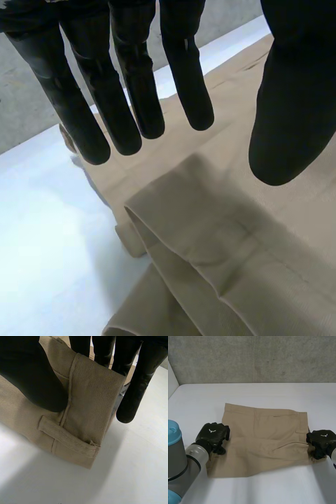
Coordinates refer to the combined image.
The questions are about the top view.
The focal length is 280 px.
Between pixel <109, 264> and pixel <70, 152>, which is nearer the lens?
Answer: pixel <109, 264>
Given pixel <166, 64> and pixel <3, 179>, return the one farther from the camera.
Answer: pixel <166, 64>
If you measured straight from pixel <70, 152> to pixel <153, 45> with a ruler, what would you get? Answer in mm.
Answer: 424 mm
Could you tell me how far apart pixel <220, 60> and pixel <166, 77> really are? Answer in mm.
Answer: 137 mm
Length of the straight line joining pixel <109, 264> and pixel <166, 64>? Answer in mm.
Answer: 658 mm
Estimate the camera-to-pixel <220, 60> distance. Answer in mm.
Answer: 613 mm
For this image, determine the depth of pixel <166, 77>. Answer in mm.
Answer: 675 mm
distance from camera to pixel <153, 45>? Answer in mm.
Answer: 730 mm
